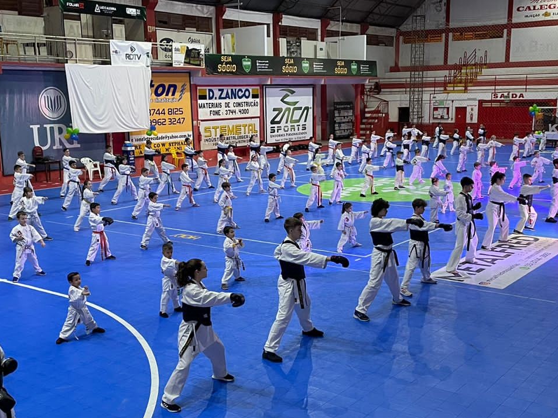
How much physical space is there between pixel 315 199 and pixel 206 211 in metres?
3.89

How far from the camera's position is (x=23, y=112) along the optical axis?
30.6 metres

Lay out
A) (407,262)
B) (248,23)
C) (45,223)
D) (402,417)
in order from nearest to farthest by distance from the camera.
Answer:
(402,417) → (407,262) → (45,223) → (248,23)

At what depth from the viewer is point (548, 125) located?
47.8m

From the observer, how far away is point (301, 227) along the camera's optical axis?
10.3 metres

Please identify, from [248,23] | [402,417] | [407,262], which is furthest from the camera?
[248,23]

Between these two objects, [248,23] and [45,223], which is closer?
[45,223]

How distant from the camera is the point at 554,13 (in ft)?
165

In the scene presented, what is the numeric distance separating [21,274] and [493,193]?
1153 cm

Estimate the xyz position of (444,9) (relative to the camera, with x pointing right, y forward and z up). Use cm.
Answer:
(1381, 5590, 1660)

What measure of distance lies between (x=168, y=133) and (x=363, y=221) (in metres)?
19.0

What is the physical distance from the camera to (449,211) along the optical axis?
21.6m

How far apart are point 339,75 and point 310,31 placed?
5.80 m

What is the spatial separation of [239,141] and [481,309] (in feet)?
103

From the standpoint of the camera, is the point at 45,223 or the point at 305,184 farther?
the point at 305,184

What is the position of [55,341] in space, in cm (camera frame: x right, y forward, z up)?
(-383, 1113, -228)

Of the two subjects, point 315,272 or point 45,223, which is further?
point 45,223

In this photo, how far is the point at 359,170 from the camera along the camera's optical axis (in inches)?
1312

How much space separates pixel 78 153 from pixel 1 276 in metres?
18.8

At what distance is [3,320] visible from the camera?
40.3ft

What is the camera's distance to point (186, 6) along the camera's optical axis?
133 ft

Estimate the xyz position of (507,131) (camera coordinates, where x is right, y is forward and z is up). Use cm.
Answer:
(1773, 5116, 600)

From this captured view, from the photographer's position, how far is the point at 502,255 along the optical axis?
52.6ft
